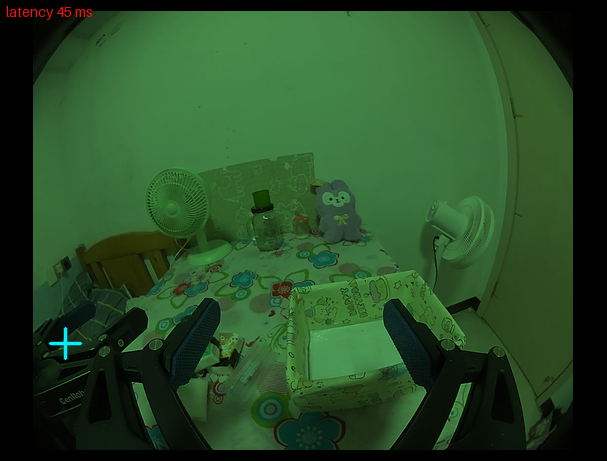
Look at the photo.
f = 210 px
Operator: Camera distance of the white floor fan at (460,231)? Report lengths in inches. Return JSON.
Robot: {"result_in": 22.9}
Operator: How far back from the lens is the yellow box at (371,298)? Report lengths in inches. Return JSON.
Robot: {"result_in": 11.6}
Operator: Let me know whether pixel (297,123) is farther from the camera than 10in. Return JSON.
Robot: {"result": true}
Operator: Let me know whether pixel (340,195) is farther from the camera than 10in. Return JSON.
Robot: {"result": true}
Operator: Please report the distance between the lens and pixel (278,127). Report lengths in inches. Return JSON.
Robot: {"result_in": 24.9}
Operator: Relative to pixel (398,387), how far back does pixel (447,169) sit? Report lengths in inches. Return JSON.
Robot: {"result_in": 20.2}
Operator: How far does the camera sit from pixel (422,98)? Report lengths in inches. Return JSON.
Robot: {"result_in": 22.4}
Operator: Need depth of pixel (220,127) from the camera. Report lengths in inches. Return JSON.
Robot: {"result_in": 24.3}
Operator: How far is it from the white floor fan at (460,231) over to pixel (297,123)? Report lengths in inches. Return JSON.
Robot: {"result_in": 27.0}
